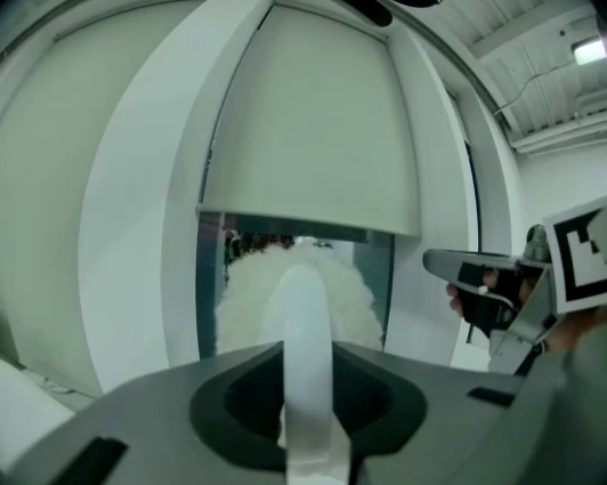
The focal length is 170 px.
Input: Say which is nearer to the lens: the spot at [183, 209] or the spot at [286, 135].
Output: The spot at [183, 209].
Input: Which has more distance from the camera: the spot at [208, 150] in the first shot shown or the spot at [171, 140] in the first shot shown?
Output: The spot at [208, 150] in the first shot shown.
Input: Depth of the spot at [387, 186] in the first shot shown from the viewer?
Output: 0.574 meters.
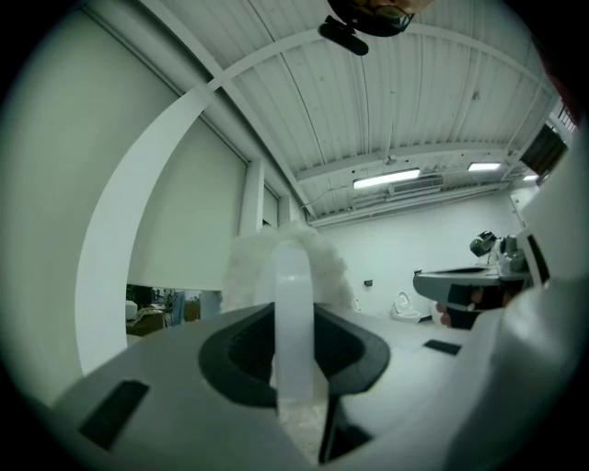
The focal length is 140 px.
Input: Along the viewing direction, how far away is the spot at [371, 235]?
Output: 2.810 meters.
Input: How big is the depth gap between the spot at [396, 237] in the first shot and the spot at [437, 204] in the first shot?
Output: 0.200 meters.
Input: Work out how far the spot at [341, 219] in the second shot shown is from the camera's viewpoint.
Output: 3.017 meters.
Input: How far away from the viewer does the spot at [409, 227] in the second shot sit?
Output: 2.516 meters.
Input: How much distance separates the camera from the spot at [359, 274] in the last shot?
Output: 2.620 meters.
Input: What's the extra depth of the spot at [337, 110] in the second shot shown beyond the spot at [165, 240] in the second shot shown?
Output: 0.657 meters.
